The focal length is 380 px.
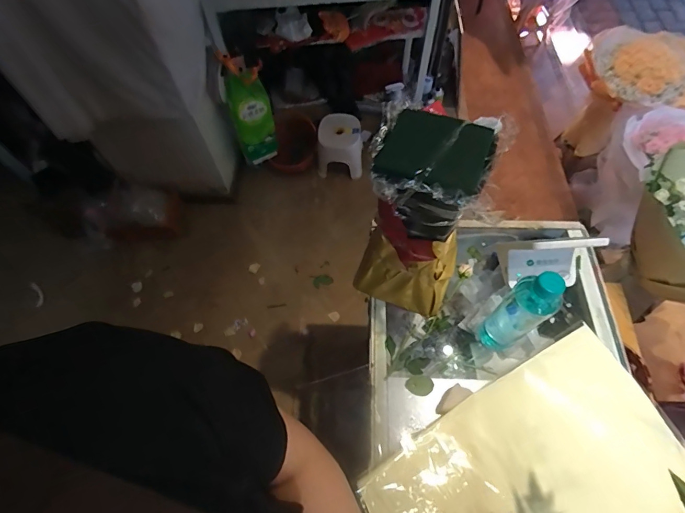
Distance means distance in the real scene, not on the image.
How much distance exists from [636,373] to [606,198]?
42.73 inches

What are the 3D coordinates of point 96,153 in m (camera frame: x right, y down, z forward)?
(-1.041, -0.438, 1.619)

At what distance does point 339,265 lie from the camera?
159.5 cm

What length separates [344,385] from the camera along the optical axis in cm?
58.7

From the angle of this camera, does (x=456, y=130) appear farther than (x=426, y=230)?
No

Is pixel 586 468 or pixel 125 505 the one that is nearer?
pixel 125 505

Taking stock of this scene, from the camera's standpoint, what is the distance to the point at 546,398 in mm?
572

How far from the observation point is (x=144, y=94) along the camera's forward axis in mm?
1338

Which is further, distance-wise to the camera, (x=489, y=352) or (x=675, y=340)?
(x=675, y=340)

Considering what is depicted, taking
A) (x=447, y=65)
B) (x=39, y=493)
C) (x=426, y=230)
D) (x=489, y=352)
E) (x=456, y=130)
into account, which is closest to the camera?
(x=39, y=493)

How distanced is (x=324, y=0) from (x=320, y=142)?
567mm

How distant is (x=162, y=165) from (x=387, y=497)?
1523 millimetres

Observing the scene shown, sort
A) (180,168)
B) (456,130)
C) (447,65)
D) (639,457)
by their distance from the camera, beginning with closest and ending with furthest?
(456,130), (639,457), (180,168), (447,65)

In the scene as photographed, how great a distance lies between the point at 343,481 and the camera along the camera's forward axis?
15.16 inches

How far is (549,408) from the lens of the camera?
22.19 inches

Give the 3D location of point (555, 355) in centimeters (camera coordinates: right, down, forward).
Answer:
(34.3, 16.0, 61.7)

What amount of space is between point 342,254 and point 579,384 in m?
1.103

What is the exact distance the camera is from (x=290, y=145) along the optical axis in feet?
5.881

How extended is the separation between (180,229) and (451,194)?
1.591 metres

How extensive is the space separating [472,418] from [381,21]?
1.403 meters

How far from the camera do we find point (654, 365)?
1.562 metres

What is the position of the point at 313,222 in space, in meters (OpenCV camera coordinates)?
(-0.130, -0.151, 1.716)

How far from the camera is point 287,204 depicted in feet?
5.754
